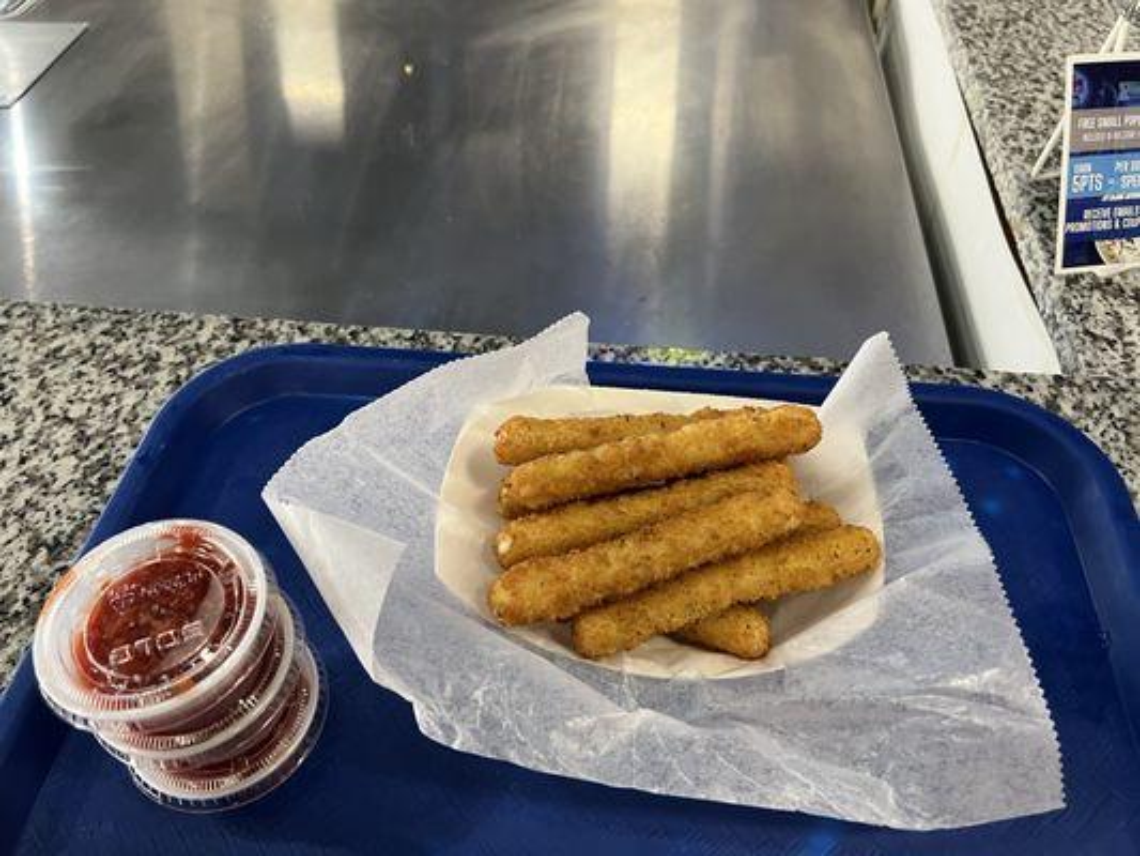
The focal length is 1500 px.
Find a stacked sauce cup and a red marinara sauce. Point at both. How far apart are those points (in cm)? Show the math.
Stacked sauce cup: at (182, 664), depth ≈ 40.9 cm
Red marinara sauce: at (159, 617), depth ≈ 41.7 cm
Offset in the image plane ≈ 1.5 cm
Depth offset = 41.7 - 40.9 = 0.8 cm
Distance = √(offset in the image plane² + depth offset²) = √(1.5² + 0.8²) = 1.7 cm
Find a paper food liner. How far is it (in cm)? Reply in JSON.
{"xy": [674, 713], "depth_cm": 44.8}
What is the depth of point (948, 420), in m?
0.535
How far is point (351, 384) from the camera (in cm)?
55.1
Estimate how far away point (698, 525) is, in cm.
48.0
